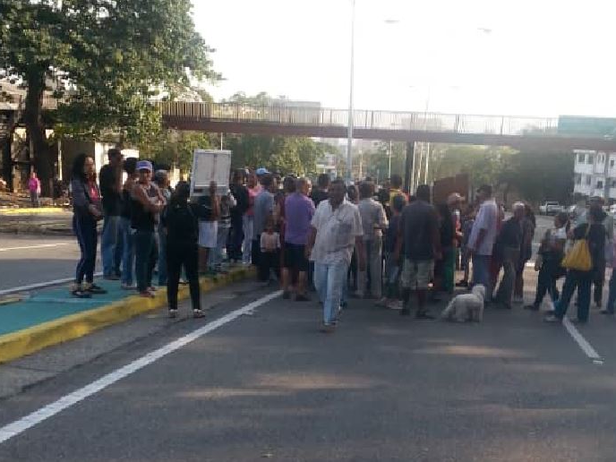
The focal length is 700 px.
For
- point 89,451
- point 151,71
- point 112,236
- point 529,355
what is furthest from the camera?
point 151,71

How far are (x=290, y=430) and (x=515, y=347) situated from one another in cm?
385

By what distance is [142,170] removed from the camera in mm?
8750

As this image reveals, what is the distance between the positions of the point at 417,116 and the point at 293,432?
116 feet

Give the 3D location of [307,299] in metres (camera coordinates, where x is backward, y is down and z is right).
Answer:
(-10.31, 1.01, -0.01)

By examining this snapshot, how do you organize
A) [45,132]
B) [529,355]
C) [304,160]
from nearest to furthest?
[529,355], [45,132], [304,160]

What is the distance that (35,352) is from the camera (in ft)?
21.7

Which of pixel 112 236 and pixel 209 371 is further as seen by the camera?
pixel 112 236

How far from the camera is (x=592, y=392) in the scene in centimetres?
613

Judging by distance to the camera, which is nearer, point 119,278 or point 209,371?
point 209,371

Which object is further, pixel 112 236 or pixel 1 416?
pixel 112 236

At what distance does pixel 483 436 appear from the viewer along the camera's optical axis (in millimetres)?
4897

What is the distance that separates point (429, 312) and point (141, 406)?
5412 millimetres

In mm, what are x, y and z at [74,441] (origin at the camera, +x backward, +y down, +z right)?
(-4548, 1367, -1512)

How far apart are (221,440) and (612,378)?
13.3ft

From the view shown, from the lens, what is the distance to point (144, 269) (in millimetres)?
8835

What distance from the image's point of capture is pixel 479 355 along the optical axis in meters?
7.38

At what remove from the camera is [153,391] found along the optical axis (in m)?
5.64

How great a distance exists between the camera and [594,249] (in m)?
9.58

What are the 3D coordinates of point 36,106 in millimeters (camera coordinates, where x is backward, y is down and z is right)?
(-32797, -5836, -12692)

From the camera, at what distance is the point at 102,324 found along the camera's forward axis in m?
7.77

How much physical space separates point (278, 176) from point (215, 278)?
13.3ft

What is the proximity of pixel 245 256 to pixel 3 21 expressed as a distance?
18.6 metres
